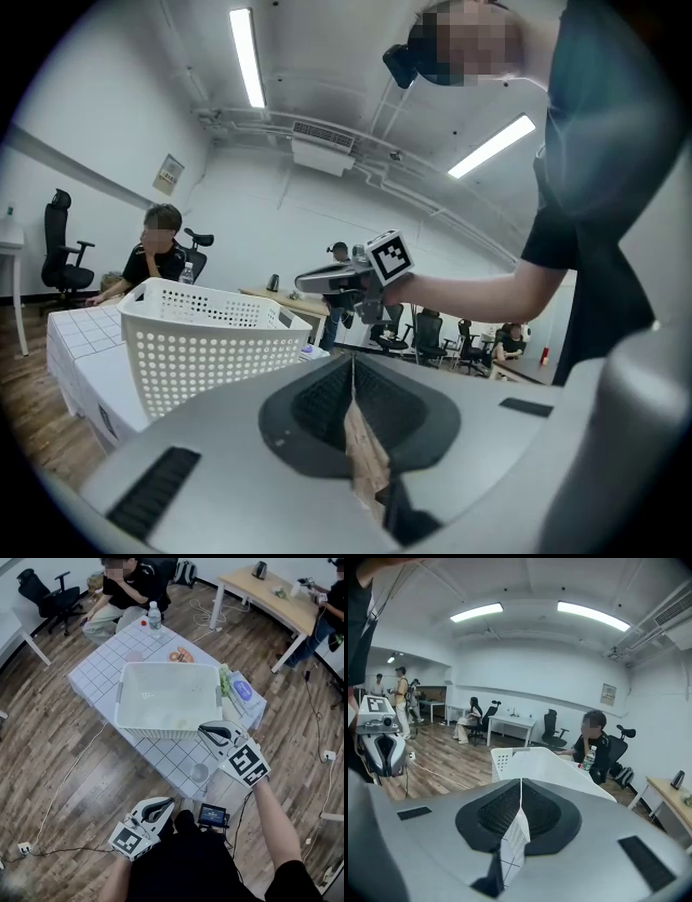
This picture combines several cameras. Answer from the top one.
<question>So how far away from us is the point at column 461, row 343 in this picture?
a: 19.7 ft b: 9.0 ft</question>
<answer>b</answer>
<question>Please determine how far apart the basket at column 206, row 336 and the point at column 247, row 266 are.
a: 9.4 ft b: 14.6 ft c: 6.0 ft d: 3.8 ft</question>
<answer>a</answer>
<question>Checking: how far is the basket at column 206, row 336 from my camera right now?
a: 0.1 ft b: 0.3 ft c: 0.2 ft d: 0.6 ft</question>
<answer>d</answer>
